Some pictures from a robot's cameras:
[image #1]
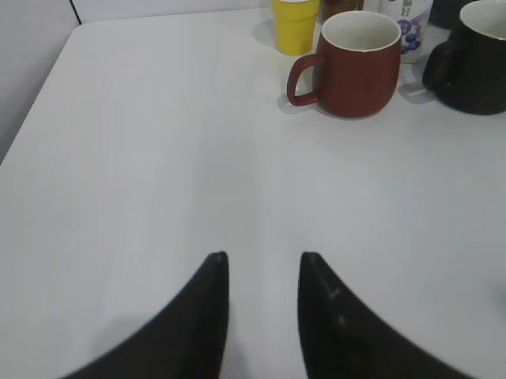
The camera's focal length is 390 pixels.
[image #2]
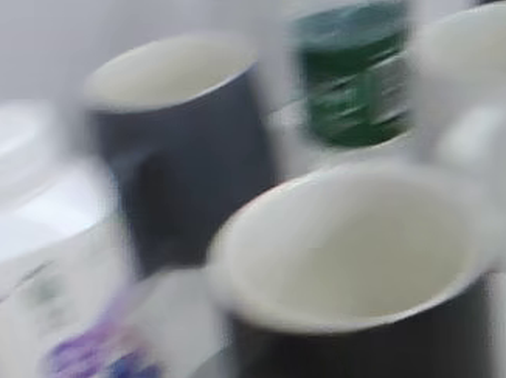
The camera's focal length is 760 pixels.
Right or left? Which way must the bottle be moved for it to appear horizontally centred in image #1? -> left
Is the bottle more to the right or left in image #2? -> left
